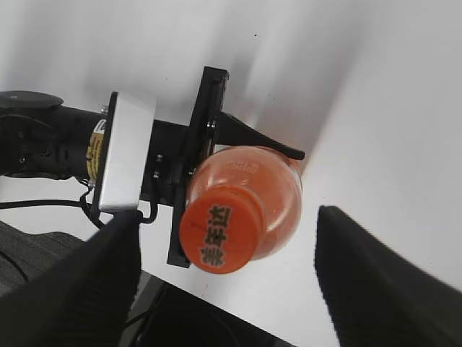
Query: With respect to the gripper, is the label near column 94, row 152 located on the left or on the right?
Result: left
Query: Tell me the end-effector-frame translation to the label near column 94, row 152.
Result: left: 100 millimetres, down: 33 millimetres and forward: 151 millimetres
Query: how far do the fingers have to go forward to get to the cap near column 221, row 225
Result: about 5 millimetres
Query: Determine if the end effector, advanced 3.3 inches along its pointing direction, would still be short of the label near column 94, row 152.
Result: yes
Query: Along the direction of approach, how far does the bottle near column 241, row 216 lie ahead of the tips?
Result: about 7 millimetres
